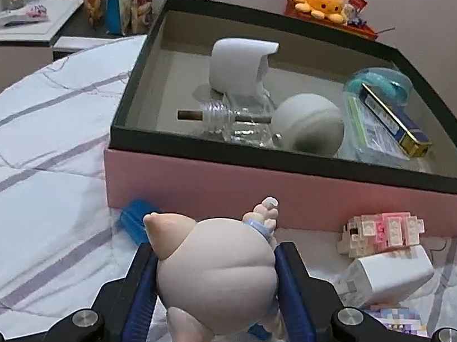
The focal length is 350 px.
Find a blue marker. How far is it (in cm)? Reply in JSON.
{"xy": [133, 223], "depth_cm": 17.8}
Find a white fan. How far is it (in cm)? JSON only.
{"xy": [242, 67], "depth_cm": 26.9}
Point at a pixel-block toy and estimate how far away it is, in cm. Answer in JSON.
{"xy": [399, 318], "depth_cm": 14.9}
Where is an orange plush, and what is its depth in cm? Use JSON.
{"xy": [323, 0], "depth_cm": 104.5}
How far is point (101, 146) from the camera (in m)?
0.229
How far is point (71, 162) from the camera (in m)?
0.212
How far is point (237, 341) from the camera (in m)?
0.150
